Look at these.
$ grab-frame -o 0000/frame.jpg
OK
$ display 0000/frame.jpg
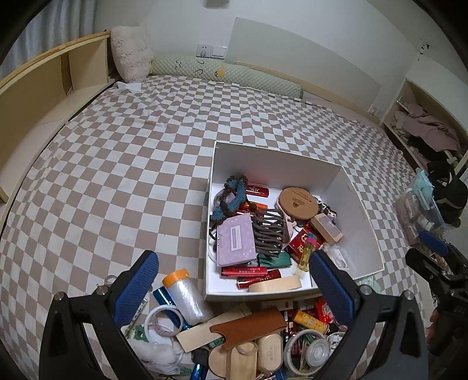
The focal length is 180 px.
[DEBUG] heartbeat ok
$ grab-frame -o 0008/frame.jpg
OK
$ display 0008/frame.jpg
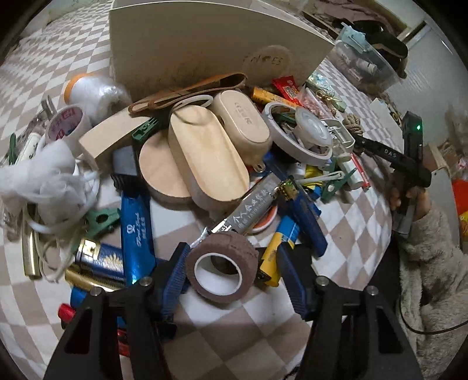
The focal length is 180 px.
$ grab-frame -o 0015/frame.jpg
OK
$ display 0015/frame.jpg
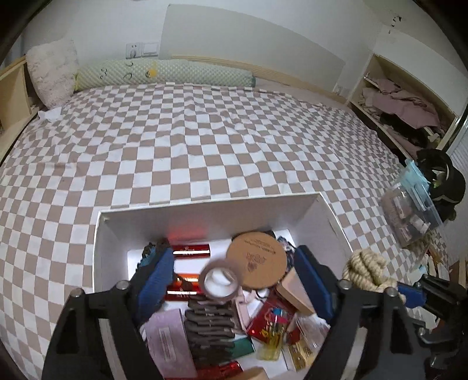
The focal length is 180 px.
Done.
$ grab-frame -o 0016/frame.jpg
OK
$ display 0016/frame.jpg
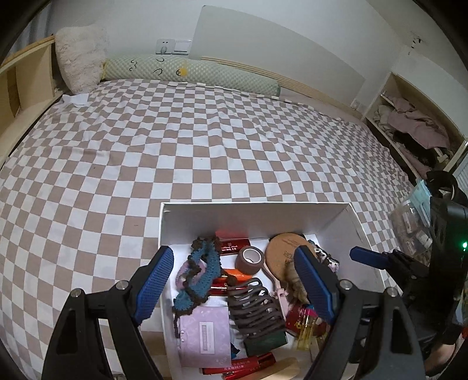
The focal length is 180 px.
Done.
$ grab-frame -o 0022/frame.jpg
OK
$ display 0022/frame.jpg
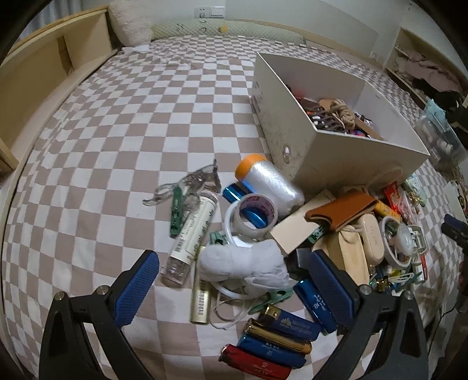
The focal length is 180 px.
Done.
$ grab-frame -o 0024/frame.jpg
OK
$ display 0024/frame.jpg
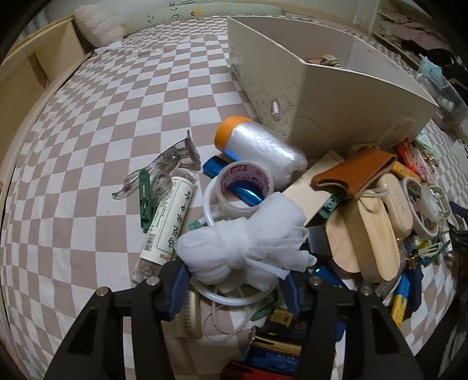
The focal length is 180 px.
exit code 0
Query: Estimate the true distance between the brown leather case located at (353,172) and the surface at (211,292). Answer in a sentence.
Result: I'd say 15.5 centimeters.
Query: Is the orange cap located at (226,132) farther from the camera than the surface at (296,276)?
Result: yes
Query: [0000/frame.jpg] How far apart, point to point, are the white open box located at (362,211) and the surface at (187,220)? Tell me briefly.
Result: Straight line: 35.9 centimeters.
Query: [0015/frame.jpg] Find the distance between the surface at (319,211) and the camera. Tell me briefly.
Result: Maybe 26.2 centimeters.
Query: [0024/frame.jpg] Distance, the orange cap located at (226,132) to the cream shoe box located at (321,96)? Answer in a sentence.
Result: That's roughly 9.2 centimeters.
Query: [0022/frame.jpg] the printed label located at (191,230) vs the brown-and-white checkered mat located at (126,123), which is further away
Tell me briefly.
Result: The brown-and-white checkered mat, I'd say.
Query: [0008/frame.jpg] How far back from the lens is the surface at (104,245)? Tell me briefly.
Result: Maybe 9.3 centimeters.
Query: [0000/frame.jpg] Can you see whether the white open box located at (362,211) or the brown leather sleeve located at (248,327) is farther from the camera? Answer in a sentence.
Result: That would be the white open box.
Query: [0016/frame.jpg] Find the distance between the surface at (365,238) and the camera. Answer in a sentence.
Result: I'd say 23.5 centimeters.
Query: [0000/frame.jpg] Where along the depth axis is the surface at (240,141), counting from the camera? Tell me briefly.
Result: Around 51.8 centimeters.
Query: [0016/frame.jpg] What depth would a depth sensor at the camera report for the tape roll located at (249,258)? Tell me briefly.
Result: About 26.3 centimeters.
